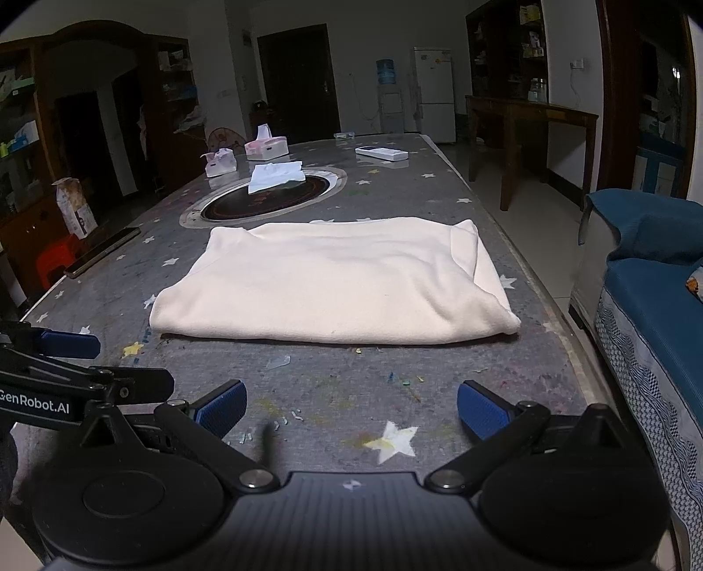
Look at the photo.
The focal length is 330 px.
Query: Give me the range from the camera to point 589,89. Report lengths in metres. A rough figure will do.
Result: roughly 1.46 metres
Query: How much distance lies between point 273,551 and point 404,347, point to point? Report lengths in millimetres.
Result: roughly 178 millimetres
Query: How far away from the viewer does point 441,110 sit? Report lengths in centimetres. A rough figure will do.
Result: roughly 373 centimetres
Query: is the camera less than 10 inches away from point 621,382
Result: no
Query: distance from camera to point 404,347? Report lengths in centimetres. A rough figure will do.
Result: roughly 21 centimetres
